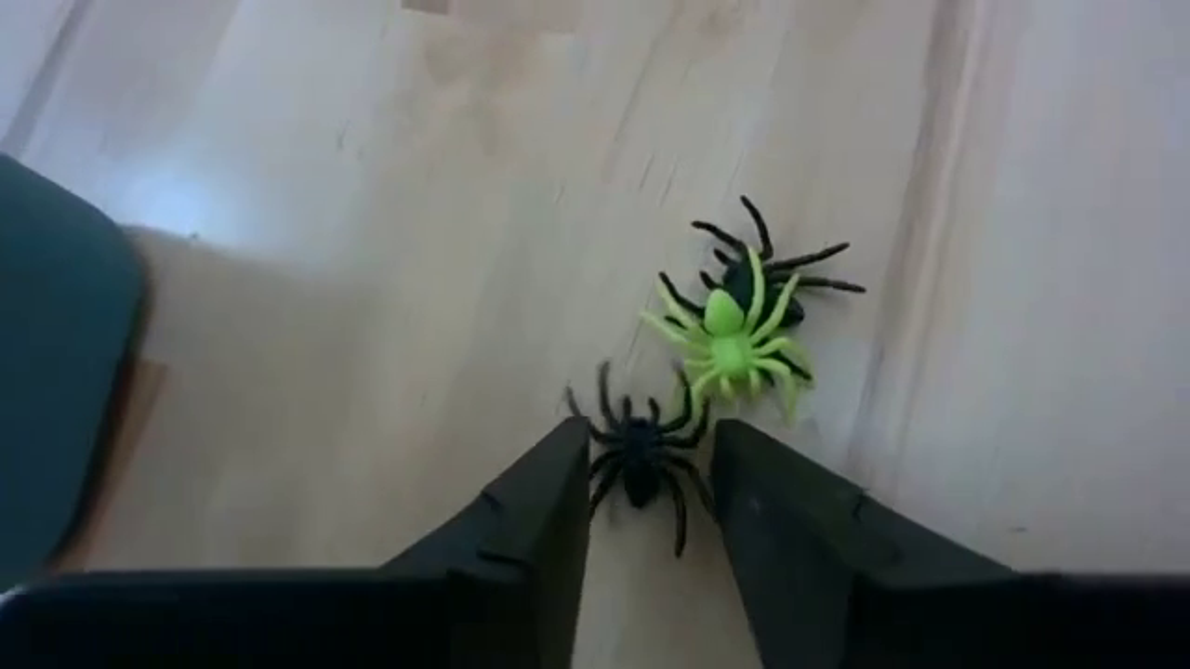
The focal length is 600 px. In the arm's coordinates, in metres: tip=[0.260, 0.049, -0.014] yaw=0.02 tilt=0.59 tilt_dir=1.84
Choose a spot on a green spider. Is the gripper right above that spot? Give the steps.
Green spider: pixel (733, 346)
Spot straight below the gripper: (656, 444)
Offset right in the picture: about 0.014 m
Offset up in the picture: about 0.016 m
Picture right, in the arm's axes = (cos(yaw), sin(yaw)) = (cos(0.02), sin(0.02)) = (1.000, 0.020)
Picture up, in the arm's axes = (-sin(yaw), cos(yaw)) = (-0.020, 1.000)
Move = offset right * picture right + offset up * picture up = 0.014 * (1.000, 0.020) + 0.016 * (-0.020, 1.000) = (0.014, 0.016) m
Goal = tip + move = (0.260, 0.049) + (0.014, 0.016) = (0.274, 0.065) m
Length of the move = sqrt(0.014^2 + 0.016^2) = 0.021 m
Lined up (within 0.02 m)? 0.021 >= 0.02, so no
